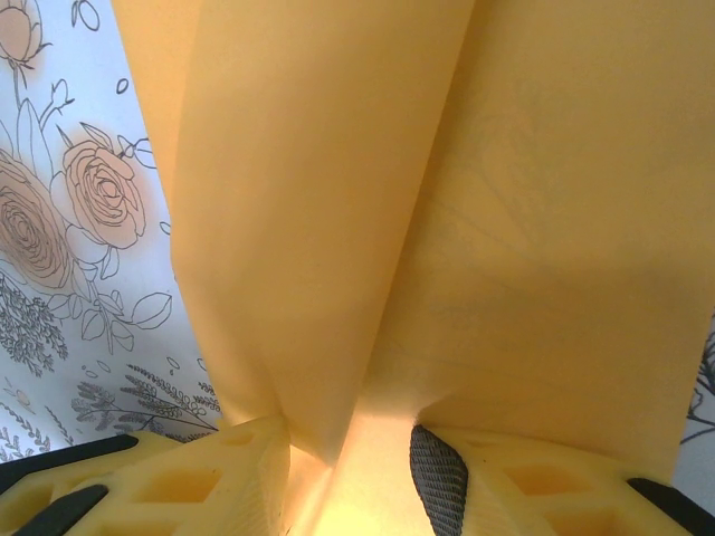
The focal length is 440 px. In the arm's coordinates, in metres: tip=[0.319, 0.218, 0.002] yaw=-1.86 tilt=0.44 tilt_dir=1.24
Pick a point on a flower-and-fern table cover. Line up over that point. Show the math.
Flower-and-fern table cover: at (101, 357)
Spot straight below the gripper: (369, 429)
Offset right in the image ≈ -0.090 m
Offset up in the image ≈ -0.008 m (measured in the arm's xy plane; from this camera angle, the point appears above the landing spot)
Image right, in the arm's axes = (cos(yaw), sin(yaw)) = (cos(-1.86), sin(-1.86)) = (-0.285, -0.958)
Image up, in the arm's axes = (-sin(yaw), cos(yaw)) = (0.958, -0.285)
Move = offset right × image right + offset up × image up = -0.090 × (-0.285, -0.958) + (-0.008) × (0.958, -0.285) = (0.018, 0.088) m
Goal = tip + move = (0.319, 0.218) + (0.018, 0.088) = (0.337, 0.306) m
Length of the move = √(0.018² + 0.088²) = 0.090 m
Lined up to begin with (within 0.02 m)? 0.090 ≥ 0.02, so no
